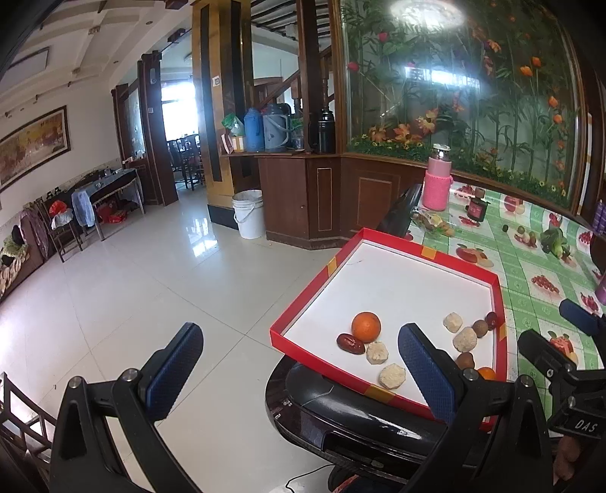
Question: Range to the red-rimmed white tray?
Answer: The red-rimmed white tray sits 0.324 metres from the camera.

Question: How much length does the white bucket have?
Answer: From one end to the other, the white bucket is roughly 0.435 metres.

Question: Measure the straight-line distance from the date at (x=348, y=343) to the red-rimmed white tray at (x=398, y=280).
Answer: The vector from the date at (x=348, y=343) to the red-rimmed white tray at (x=398, y=280) has a length of 0.149 metres.

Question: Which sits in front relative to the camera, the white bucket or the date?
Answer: Looking at the white bucket and the date, what sits nearer the lens is the date.

